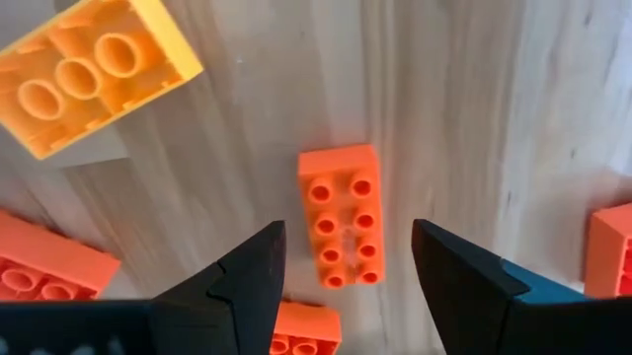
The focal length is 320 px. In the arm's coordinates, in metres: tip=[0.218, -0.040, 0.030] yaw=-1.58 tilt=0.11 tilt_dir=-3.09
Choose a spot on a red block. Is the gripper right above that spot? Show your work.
Red block: pixel (340, 201)
Spot straight below the gripper: (345, 198)
Error right in the image ≈ -0.003 m
Error up in the image ≈ -0.001 m
Image right, in the arm's axes = (cos(yaw), sin(yaw)) = (cos(-1.58), sin(-1.58)) = (-0.009, -1.000)
Image up, in the arm's axes = (-sin(yaw), cos(yaw)) = (1.000, -0.009)
Move = error right × image right + error up × image up = -0.003 × (-0.009, -1.000) + (-0.001) × (1.000, -0.009) = (-0.001, 0.003) m
Target = tip + move = (0.218, -0.040) + (-0.001, 0.003) = (0.217, -0.037) m
Distance to move = √((-0.001)² + 0.003²) = 0.003 m
Lined up (within 0.02 m)? 0.003 < 0.02, so yes
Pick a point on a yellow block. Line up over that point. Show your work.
Yellow block: pixel (94, 73)
Spot straight below the gripper: (345, 198)
Error right in the image ≈ -0.082 m
Error up in the image ≈ 0.050 m
Image right, in the arm's axes = (cos(yaw), sin(yaw)) = (cos(-1.58), sin(-1.58)) = (-0.009, -1.000)
Image up, in the arm's axes = (-sin(yaw), cos(yaw)) = (1.000, -0.009)
Move = error right × image right + error up × image up = -0.082 × (-0.009, -1.000) + 0.050 × (1.000, -0.009) = (0.051, 0.082) m
Target = tip + move = (0.218, -0.040) + (0.051, 0.082) = (0.269, 0.042) m
Distance to move = √(0.051² + 0.082²) = 0.097 m
Lined up before the move (within 0.02 m)? 0.097 ≥ 0.02, so no
